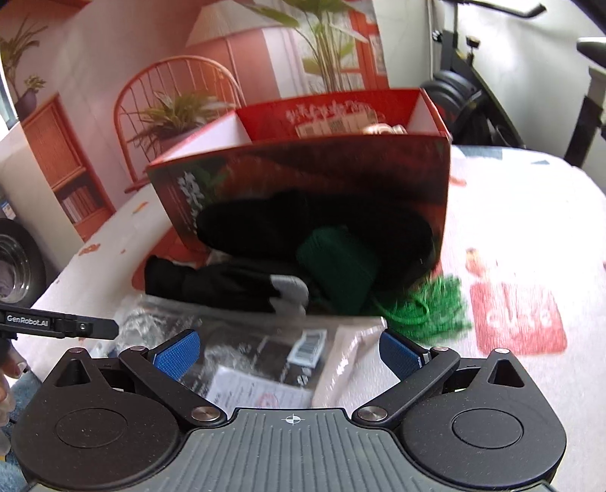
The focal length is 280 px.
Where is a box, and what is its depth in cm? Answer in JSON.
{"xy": [303, 167], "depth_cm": 23.1}
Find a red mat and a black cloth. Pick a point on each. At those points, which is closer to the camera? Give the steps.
Red mat: at (519, 320), depth: about 18.7 cm
Black cloth: at (227, 284), depth: about 23.8 cm
Compare the depths: 18.7 < 23.8
Answer: red mat
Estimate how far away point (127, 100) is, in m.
0.68
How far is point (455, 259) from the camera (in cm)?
25.9
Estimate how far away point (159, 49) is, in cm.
60.3
